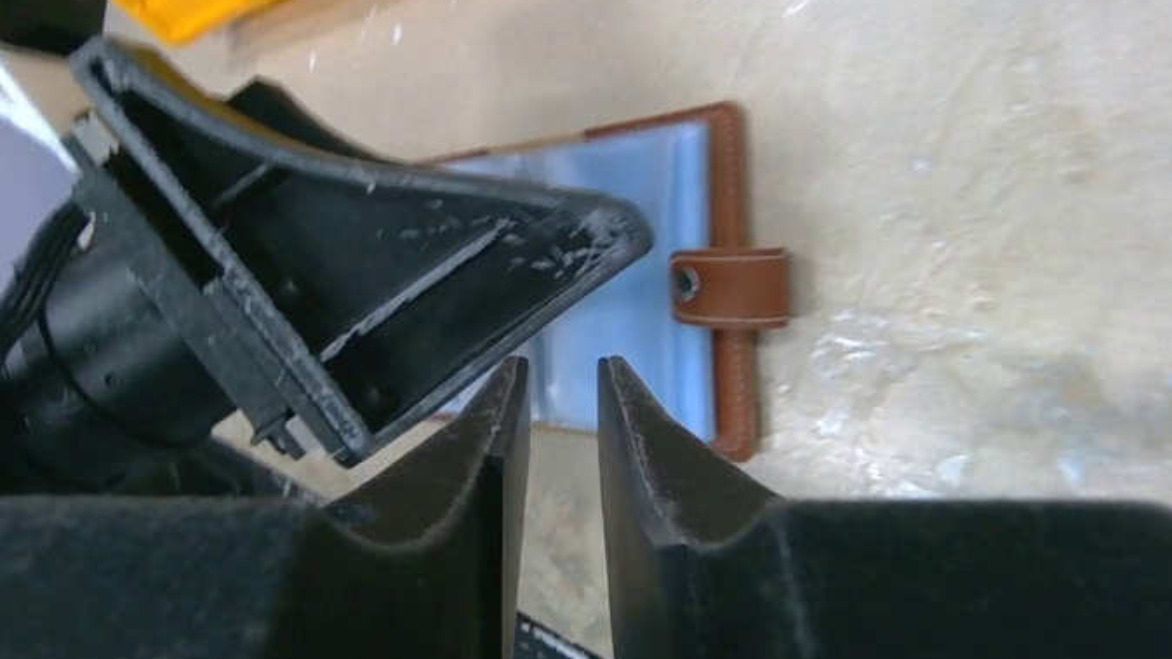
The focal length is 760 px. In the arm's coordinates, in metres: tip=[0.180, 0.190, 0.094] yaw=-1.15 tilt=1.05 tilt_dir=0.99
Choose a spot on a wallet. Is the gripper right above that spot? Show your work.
Wallet: pixel (677, 315)
Spot straight below the gripper: (749, 335)
Error right in the picture ≈ -0.023 m
Error up in the picture ≈ 0.004 m
Picture right, in the arm's axes = (cos(yaw), sin(yaw)) = (cos(-1.15), sin(-1.15)) = (0.408, -0.913)
Picture up, in the arm's axes = (-sin(yaw), cos(yaw)) = (0.913, 0.408)
Move = error right · picture right + error up · picture up = -0.023 · (0.408, -0.913) + 0.004 · (0.913, 0.408) = (-0.006, 0.023) m
Target = tip + move = (0.180, 0.190) + (-0.006, 0.023) = (0.174, 0.213) m
Length of the move = √((-0.006)² + 0.023²) = 0.024 m
Lined up (within 0.02 m)? 0.024 ≥ 0.02, so no
